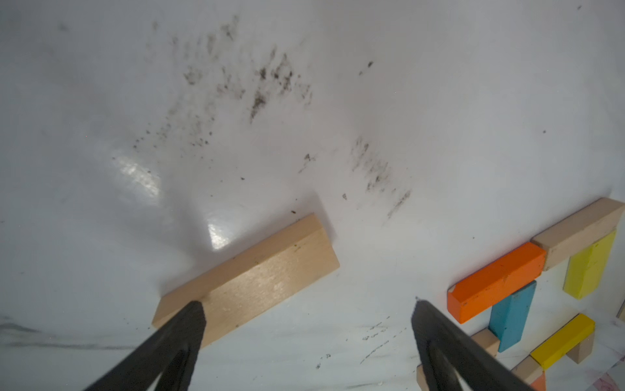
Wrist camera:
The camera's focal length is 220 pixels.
(1) Estimate the distance from the camera to the spot at pixel [569, 179]. Give it in centimetres.
Solution: 17.7
(2) Between the spot at pixel [259, 135] and the spot at pixel [522, 208], what's closest to the camera?
Solution: spot at pixel [259, 135]
(3) Along the viewing direction, how far away is the spot at pixel [270, 48] (centimetres)?
Solution: 8.6
